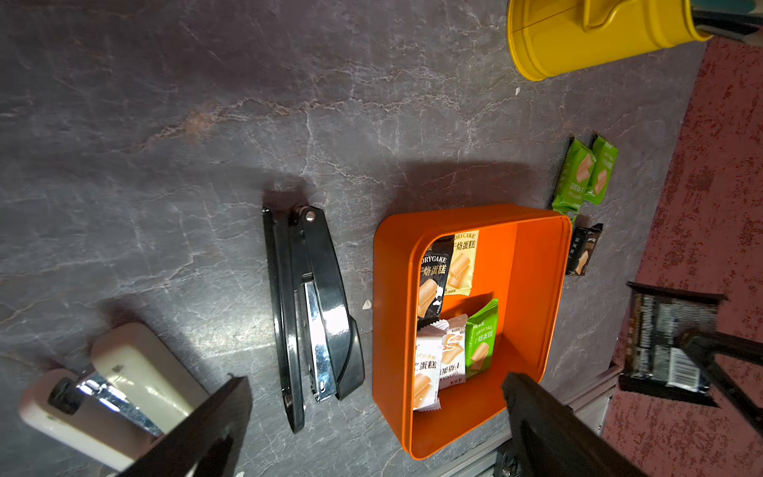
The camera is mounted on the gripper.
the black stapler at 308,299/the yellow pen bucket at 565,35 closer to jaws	the black stapler
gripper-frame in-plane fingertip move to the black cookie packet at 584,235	28 centimetres to the right, then 7 centimetres down
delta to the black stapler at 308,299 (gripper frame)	5 centimetres to the left, then 3 centimetres down, then 8 centimetres forward
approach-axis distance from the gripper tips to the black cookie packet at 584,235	26 centimetres
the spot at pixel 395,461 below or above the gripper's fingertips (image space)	below
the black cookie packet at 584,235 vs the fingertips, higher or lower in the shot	higher
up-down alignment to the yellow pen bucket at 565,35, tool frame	12 centimetres up
